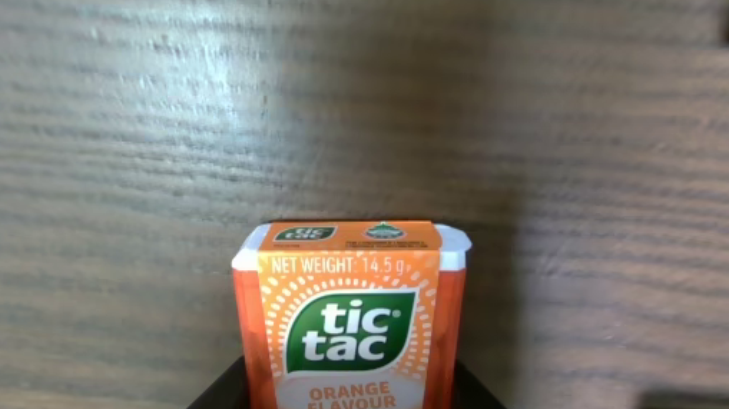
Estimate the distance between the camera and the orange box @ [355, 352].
That's 74mm.

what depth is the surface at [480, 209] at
I'd say 96mm.

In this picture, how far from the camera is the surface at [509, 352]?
Roughly 103mm from the viewpoint.

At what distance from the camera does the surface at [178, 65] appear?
The depth is 85mm.

